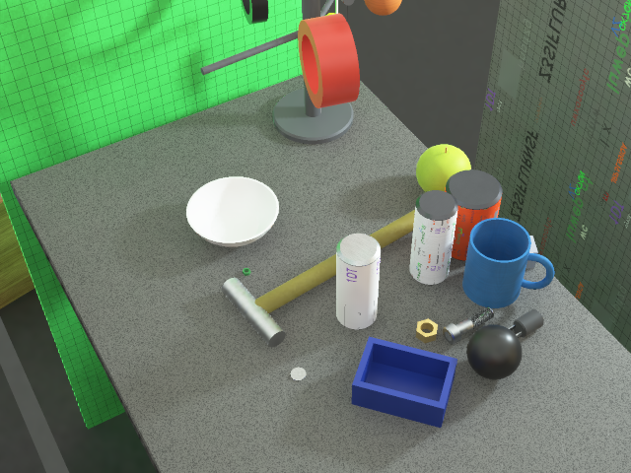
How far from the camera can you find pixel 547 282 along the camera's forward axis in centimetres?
120.1

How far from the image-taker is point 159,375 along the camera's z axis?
3.810 feet

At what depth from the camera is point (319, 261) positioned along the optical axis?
128.5 cm

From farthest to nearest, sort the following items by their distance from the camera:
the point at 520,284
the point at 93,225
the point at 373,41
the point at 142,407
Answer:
1. the point at 373,41
2. the point at 93,225
3. the point at 520,284
4. the point at 142,407

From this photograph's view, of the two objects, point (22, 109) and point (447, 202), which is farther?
point (22, 109)

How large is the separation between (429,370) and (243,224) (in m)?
0.355

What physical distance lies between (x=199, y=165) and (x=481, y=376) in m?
0.543

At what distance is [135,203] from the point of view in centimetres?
136.6

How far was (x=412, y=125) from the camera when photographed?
9.070ft

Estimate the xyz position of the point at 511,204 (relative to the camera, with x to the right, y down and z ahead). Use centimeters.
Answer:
(41.0, -6.7, 195.7)

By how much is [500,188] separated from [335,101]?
24.6 cm

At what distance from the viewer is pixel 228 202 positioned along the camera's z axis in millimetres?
1351

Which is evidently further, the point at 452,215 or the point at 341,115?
the point at 341,115

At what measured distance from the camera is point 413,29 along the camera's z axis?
3.093 metres

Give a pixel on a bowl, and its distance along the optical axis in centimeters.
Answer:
(233, 211), 134.7 centimeters

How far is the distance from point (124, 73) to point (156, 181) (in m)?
0.224

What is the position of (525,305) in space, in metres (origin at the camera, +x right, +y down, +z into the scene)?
(0.277, 0.091, 1.229)

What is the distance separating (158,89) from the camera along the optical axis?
61.53 inches
